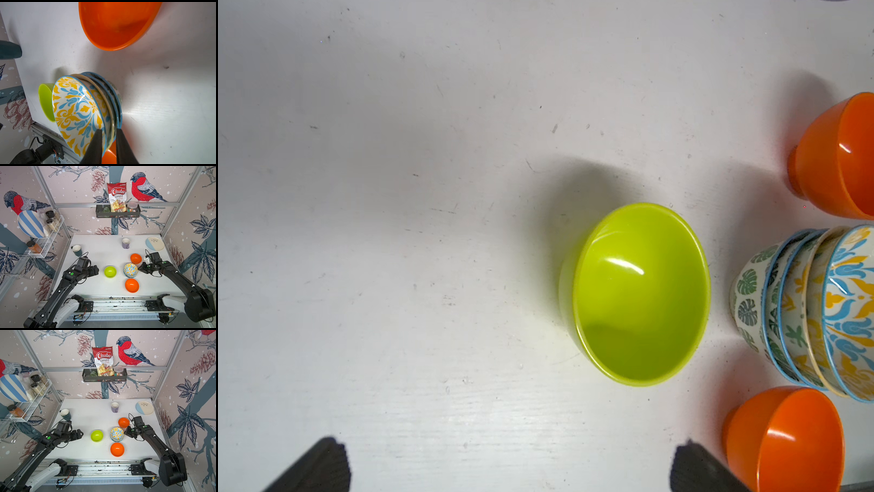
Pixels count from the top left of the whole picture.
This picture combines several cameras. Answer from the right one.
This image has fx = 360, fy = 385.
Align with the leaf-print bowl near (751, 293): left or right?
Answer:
right
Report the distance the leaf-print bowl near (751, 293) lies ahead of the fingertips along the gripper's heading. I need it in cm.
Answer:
18.9 cm
